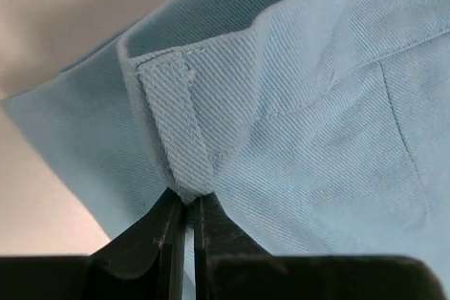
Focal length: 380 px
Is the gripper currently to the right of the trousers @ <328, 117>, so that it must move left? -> no
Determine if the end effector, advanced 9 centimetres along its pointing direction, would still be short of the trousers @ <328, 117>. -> no
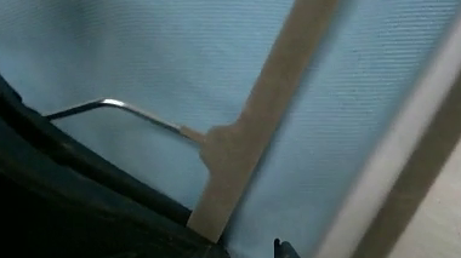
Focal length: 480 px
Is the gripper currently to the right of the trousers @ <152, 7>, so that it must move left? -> yes
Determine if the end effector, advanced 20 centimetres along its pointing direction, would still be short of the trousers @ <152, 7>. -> no
